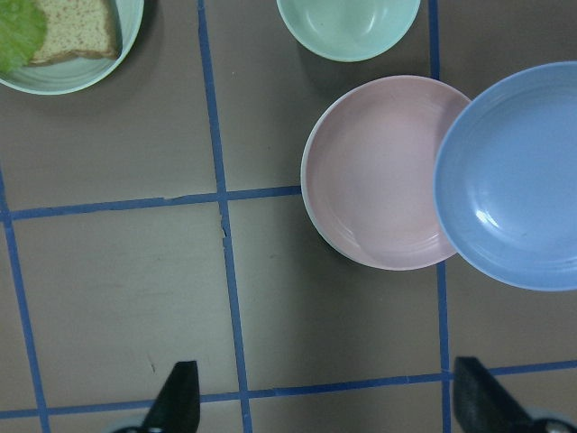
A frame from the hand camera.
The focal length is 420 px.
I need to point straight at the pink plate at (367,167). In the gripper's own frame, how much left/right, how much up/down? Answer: The sideways and vertical offset from the gripper's axis to the pink plate at (367,167) is 2.7 inches right and 3.1 inches up.
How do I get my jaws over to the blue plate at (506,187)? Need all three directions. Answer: Approximately 7.7 inches right, 2.3 inches up and 10.2 inches forward.
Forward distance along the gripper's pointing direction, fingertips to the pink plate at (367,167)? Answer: 12.4 inches more.
